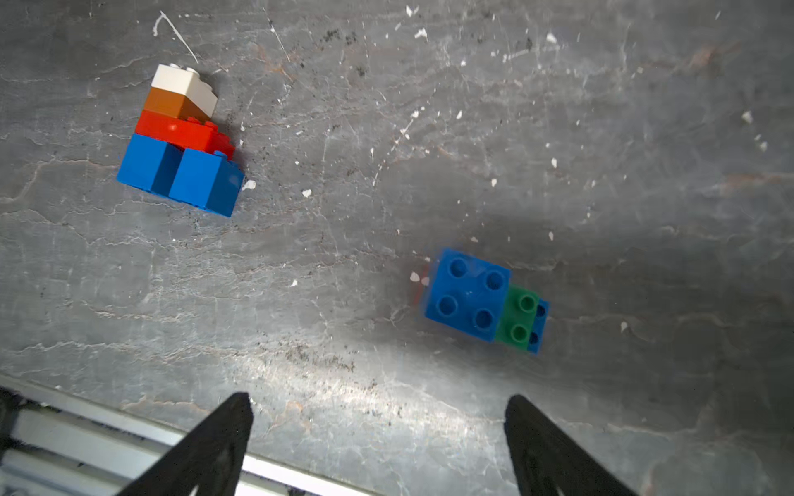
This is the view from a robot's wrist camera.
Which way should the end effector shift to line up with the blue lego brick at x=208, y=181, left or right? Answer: left
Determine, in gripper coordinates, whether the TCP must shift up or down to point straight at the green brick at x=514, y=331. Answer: down
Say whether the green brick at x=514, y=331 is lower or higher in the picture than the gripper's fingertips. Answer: higher
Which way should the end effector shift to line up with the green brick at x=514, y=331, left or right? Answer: right
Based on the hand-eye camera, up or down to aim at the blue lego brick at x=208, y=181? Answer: up
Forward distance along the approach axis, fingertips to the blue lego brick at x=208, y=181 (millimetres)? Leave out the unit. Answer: 146
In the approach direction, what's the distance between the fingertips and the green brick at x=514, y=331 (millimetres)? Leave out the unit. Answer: 58
